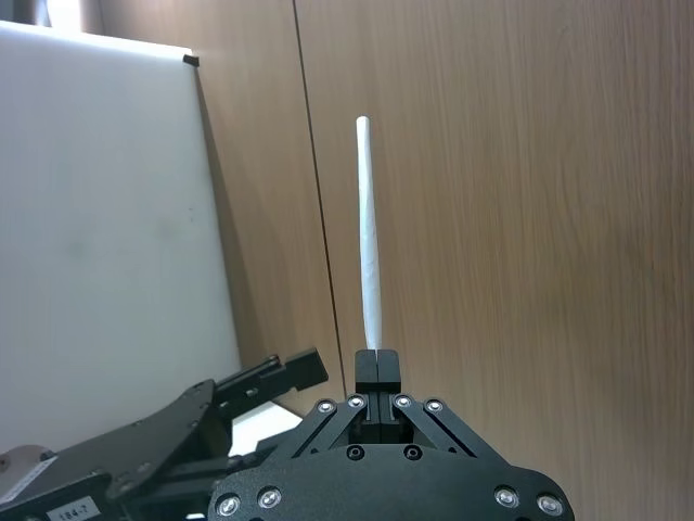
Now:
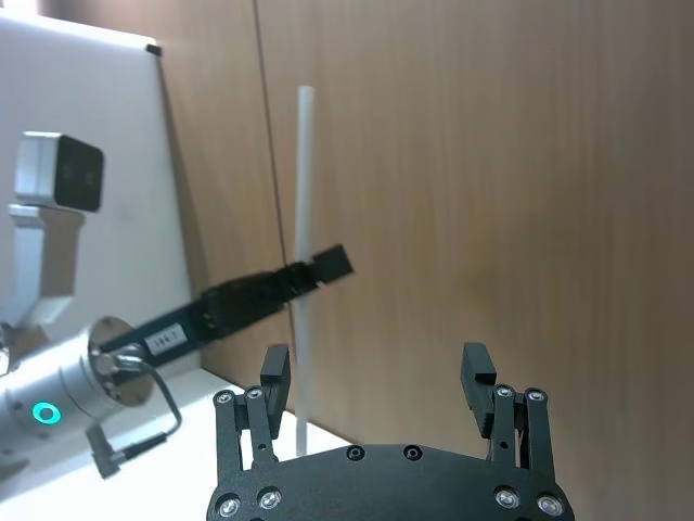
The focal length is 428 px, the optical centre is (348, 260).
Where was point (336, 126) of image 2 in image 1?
[388, 132]
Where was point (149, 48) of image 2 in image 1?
[186, 59]
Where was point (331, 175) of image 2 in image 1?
[382, 186]
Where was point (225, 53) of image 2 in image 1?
[263, 59]
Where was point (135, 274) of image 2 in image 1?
[174, 291]
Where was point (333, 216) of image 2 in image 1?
[385, 231]
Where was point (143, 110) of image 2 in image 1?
[181, 122]
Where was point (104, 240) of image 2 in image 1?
[143, 258]
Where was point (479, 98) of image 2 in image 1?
[567, 92]
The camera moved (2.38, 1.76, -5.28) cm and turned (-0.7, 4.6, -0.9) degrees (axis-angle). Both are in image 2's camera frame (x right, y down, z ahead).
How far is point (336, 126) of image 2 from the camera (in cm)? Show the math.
In image 1: (388, 132)
Lens distortion: small
Corrected for the turn = (388, 132) rotated by (0.7, -4.6, 0.9) degrees = (356, 127)
Disparity in x = 356 − 336 = 20 px
Pixels from centre = 356 − 348 = 8 px
Depth = (focal length × move right − pixels from centre × move ahead) ÷ disparity = (428 × 2.38 − 8 × (-5.28)) ÷ 20 = (1018.64 − (-42.24)) ÷ 20 = 1060.88 ÷ 20 = 53.0 cm
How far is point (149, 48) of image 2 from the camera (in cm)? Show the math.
In image 1: (186, 59)
Lens distortion: small
Corrected for the turn = (186, 59) rotated by (0.7, -4.6, 0.9) degrees = (148, 43)
Disparity in y = 43 − 48 = -5 px, too small to triangulate
Depth by eye ≈ 82.6 cm
